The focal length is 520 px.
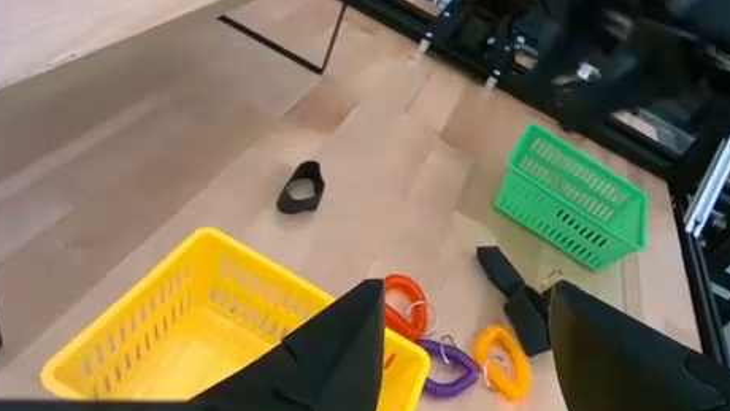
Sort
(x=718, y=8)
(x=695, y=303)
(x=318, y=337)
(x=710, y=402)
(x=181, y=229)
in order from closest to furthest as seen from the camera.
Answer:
(x=710, y=402)
(x=318, y=337)
(x=718, y=8)
(x=181, y=229)
(x=695, y=303)

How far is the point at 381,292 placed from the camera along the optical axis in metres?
0.10

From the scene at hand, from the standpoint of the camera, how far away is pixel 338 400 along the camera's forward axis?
6.9 cm

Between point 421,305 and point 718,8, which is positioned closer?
point 718,8

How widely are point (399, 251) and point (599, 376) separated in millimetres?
373

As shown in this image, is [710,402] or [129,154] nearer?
[710,402]

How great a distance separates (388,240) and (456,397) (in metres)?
0.15

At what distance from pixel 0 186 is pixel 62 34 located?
0.514ft

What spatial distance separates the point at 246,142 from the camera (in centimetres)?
48.0

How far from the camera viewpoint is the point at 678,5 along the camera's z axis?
29.2 cm

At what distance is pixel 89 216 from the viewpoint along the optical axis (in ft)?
1.20

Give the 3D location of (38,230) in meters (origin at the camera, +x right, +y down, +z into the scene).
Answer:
(-0.205, 0.016, 0.344)

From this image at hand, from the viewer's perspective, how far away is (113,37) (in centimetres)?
26.7

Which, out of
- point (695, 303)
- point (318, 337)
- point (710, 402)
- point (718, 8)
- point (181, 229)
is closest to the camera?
point (710, 402)

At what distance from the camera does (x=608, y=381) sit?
0.248 ft

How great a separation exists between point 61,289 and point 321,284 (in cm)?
16.5

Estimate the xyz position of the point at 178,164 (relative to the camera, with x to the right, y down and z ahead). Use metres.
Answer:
(-0.148, -0.033, 0.429)

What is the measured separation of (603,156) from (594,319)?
0.74 m

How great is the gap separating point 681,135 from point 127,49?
2.533 ft

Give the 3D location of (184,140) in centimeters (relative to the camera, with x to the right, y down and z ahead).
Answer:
(-15.1, -5.5, 45.2)

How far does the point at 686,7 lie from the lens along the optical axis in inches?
11.38

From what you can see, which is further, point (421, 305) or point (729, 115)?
point (729, 115)

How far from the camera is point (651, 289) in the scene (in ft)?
1.81
